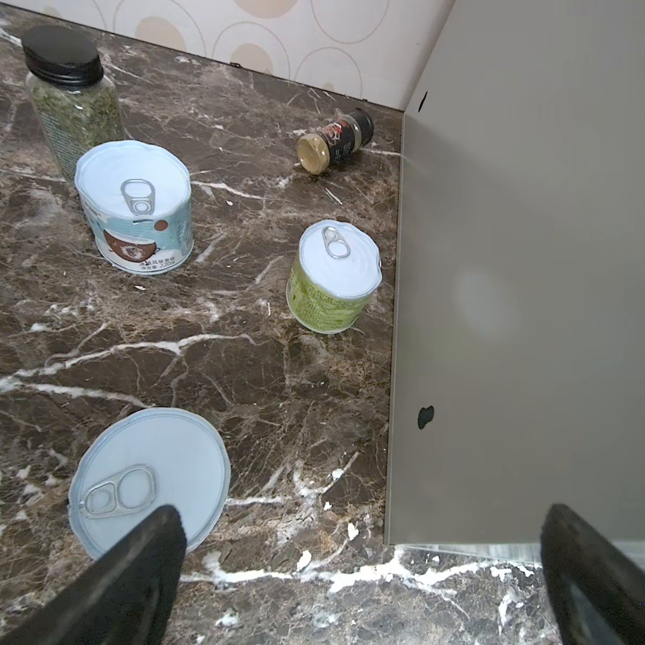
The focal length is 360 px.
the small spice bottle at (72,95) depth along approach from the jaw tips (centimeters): 23.2
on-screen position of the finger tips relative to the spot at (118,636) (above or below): above
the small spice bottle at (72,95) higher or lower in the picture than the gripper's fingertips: higher
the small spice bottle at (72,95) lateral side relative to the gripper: left
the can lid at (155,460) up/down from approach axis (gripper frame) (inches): 2.5 down
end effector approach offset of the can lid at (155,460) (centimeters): 8.5
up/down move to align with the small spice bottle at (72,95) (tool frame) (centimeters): 10.8 up
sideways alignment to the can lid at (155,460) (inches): 4.3 to the left
